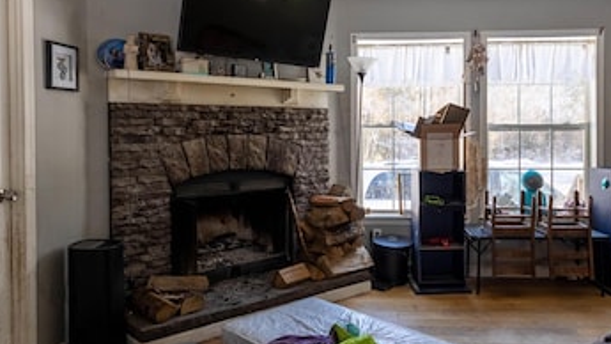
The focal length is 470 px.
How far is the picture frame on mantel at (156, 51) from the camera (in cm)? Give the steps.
Endpoints: (138, 52), (176, 52)
Physical size: about 23.2 cm
Size in pixels = 176 - 138 = 38 px
Depth = focal length * physical size / size in pixels = 470 * 23.2 / 38 = 286.9 cm
